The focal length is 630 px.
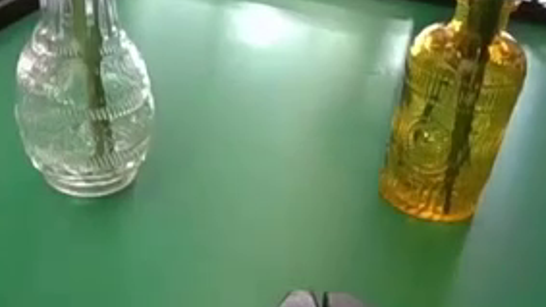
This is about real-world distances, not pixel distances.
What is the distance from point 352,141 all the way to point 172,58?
0.571 ft

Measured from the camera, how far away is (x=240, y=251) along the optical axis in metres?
0.327

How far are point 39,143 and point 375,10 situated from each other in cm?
44.1

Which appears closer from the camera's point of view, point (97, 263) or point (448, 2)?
point (97, 263)

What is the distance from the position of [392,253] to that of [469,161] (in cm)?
6.9

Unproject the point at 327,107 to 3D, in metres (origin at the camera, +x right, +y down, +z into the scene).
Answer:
(0.040, -0.034, 0.478)

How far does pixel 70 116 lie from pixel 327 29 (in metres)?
0.345

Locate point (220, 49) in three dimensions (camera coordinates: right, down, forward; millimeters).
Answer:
(-45, -88, 546)

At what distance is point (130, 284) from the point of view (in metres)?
0.296

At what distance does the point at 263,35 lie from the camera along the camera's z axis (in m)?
0.582

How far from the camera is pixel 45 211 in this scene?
336 mm

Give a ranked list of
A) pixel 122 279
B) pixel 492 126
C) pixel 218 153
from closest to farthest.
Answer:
1. pixel 122 279
2. pixel 492 126
3. pixel 218 153

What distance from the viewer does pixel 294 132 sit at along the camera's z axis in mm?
441

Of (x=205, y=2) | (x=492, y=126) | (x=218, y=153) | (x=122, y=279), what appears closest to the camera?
(x=122, y=279)

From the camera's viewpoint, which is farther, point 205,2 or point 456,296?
point 205,2

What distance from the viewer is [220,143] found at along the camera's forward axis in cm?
41.7

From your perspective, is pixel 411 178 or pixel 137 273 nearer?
pixel 137 273

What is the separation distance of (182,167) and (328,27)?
0.285 m

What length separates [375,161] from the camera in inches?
16.53

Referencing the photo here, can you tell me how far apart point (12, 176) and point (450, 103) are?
0.250m

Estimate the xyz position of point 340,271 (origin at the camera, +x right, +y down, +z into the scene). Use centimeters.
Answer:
(3.5, 6.2, 32.2)

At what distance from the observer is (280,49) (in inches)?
22.06

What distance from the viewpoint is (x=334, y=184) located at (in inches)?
15.42
